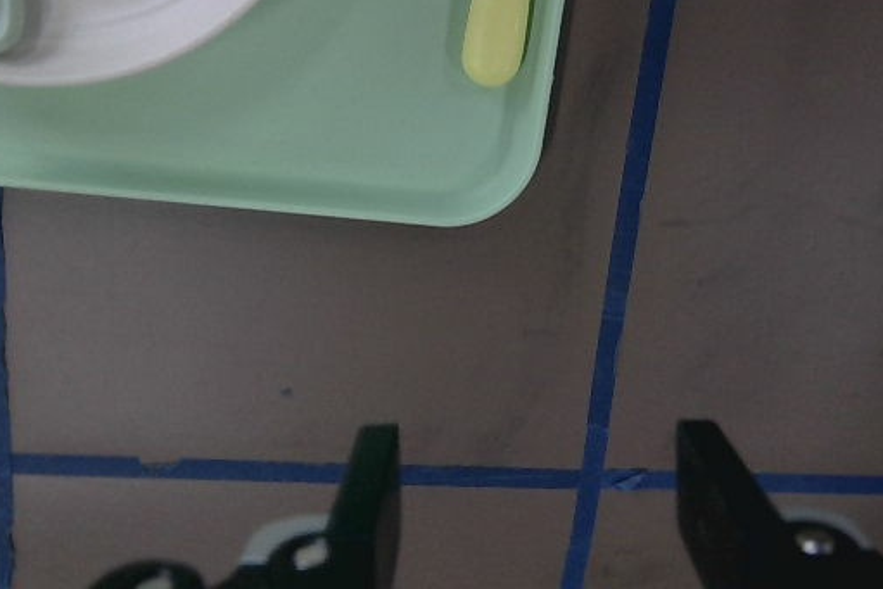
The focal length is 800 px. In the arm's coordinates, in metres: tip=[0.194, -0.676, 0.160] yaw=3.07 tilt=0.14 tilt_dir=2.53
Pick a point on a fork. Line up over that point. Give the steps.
Fork: pixel (495, 26)
Spot straight below the gripper: (463, 256)
Offset right in the image ~ 0.013 m
Offset up in the image ~ 0.088 m
Image right, in the arm's axes = (cos(yaw), sin(yaw)) = (cos(3.07), sin(3.07)) = (-0.997, 0.072)
Image up, in the arm's axes = (-sin(yaw), cos(yaw)) = (-0.072, -0.997)
Move = offset right * image right + offset up * image up = 0.013 * (-0.997, 0.072) + 0.088 * (-0.072, -0.997) = (-0.019, -0.087) m
New position = tip + move = (0.194, -0.676) + (-0.019, -0.087) = (0.175, -0.763) m
Length of the move = sqrt((-0.019)**2 + (-0.087)**2) = 0.089 m
Already lined up (within 0.02 m)? 0.089 >= 0.02, so no
